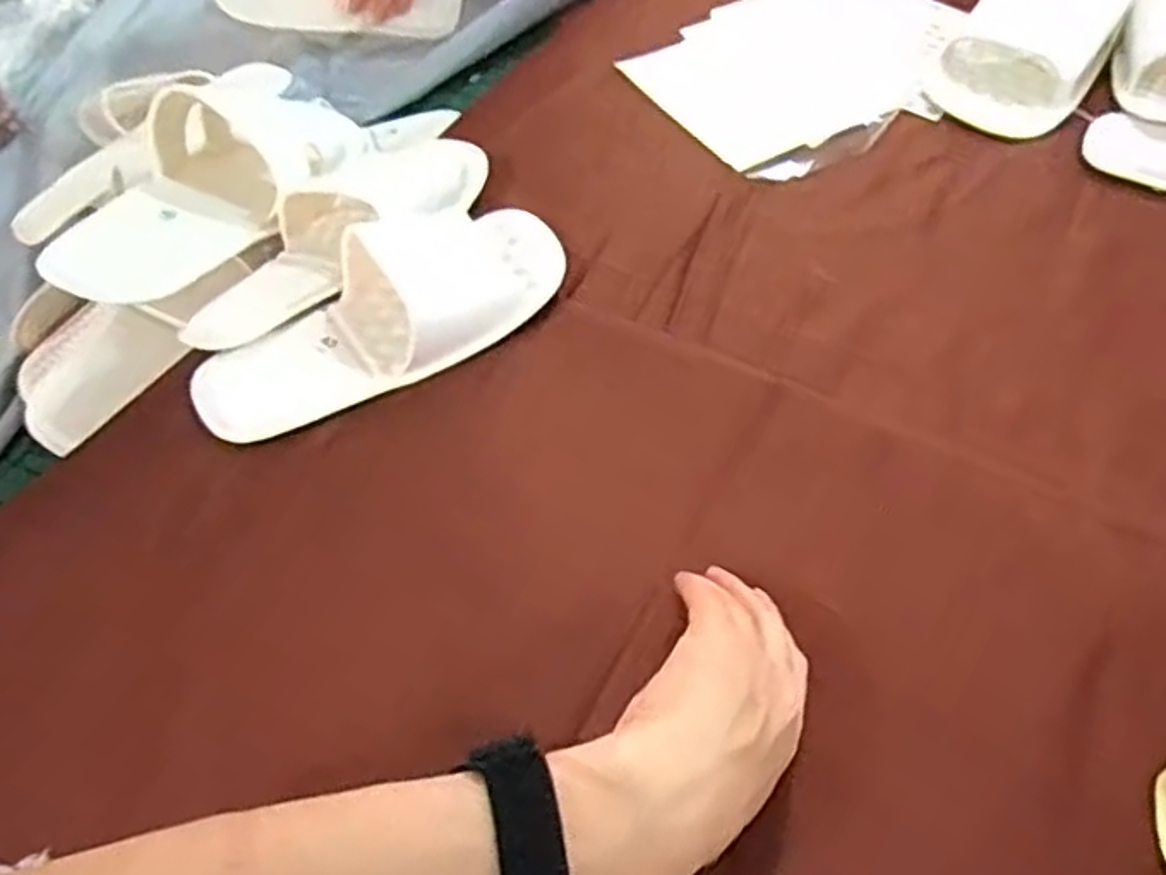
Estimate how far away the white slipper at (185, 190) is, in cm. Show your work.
Edge pixels: (269, 89), (102, 303)
Actual span across the view ≈ 18.6 cm
Span in the image = √((269 - 102)² + (303 - 89)²) = 271 px
Focal length ≈ 970 px
Distance from the camera = focal length · actual span / span in the image = 970 · 18.6 / 271 = 66.6 cm
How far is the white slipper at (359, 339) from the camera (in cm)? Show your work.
Edge pixels: (188, 389), (556, 237)
Actual span across the view ≈ 23.3 cm
Span in the image = √((556 - 188)² + (389 - 237)²) = 398 px
Distance from the camera = focal length · actual span / span in the image = 970 · 23.3 / 398 = 56.8 cm
